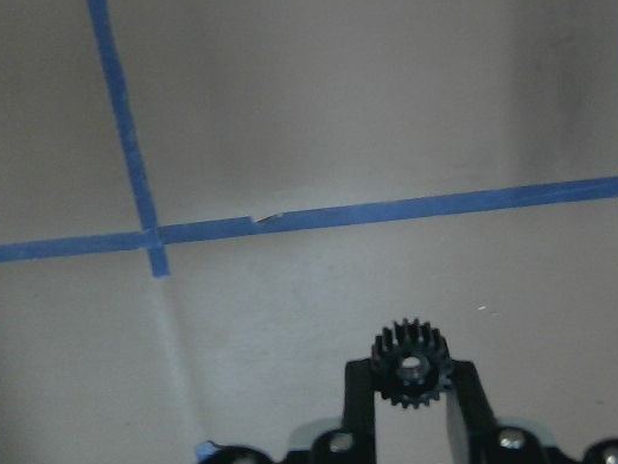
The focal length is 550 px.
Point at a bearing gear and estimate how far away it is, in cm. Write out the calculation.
Position in the image: (412, 366)
Opposite edges: (412, 322), (412, 405)
Apparent size = 405 - 322 = 83 px
Actual size: about 2.2 cm
Depth = focal length * actual size / apparent size = 550 * 2.2 / 83 = 14.6 cm
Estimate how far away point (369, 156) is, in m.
0.265
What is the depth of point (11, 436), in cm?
33.0
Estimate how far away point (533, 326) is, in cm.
27.6
